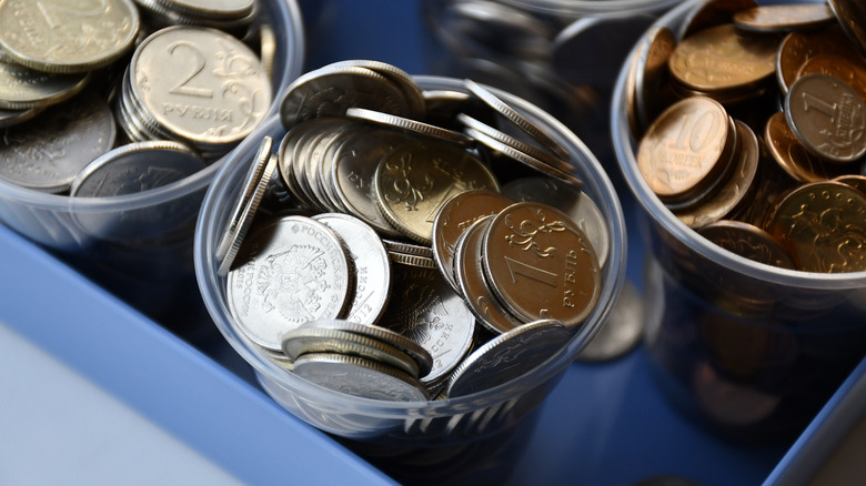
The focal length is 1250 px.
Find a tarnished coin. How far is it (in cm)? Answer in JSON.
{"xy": [345, 347], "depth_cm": 17.9}
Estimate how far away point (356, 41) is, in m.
0.270
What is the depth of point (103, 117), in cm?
22.6
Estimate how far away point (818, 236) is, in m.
0.209
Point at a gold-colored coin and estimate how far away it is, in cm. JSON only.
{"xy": [425, 183], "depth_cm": 21.0}
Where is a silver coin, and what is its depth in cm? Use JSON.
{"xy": [359, 377], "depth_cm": 18.2}
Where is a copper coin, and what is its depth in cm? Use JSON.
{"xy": [541, 264], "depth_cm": 19.7}
